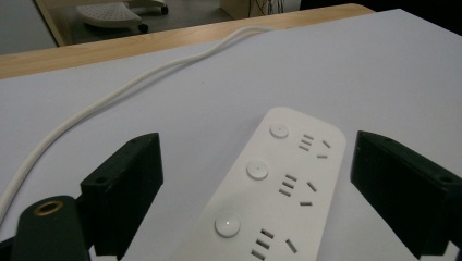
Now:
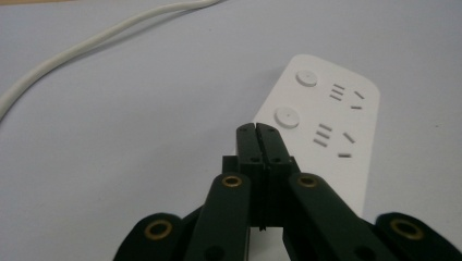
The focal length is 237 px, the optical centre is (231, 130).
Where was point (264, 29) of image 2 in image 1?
[251, 78]
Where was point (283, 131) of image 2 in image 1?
[253, 182]
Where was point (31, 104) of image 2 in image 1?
[50, 161]
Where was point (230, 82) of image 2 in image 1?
[217, 131]
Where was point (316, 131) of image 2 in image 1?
[282, 181]
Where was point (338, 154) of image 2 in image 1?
[300, 203]
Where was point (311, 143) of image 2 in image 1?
[276, 193]
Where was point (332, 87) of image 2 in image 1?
[302, 138]
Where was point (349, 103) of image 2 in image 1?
[316, 153]
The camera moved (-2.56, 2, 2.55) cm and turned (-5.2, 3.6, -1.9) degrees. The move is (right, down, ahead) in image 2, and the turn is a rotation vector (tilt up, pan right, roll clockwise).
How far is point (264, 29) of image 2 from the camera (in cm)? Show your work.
In image 1: (251, 78)
Lens distortion: small
With the camera's turn undone = (251, 78) rotated by (5.2, -3.6, 1.9) degrees = (238, 56)
Disparity in y = 56 − 29 = 27 px
Pixels from centre = 56 − 130 = -74 px
Depth = (focal length × move down − pixels from centre × move ahead) / disparity = (237 × 2 − (-74) × 2.55) / 27 = (474 − (-188.7)) / 27 = 662.7 / 27 = 24.5 cm
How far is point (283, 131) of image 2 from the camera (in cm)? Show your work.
In image 1: (253, 182)
Lens distortion: small
With the camera's turn undone = (253, 182) rotated by (5.2, -3.6, 1.9) degrees = (236, 160)
Disparity in x = 236 − 283 = -47 px
Pixels from centre = 236 − 231 = 5 px
Depth = (focal length × move right − pixels from centre × move ahead) / disparity = (237 × (-2.56) − 5 × 2.55) / (-47) = (-606.72 − 12.75) / (-47) = -619.47 / (-47) = 13.2 cm
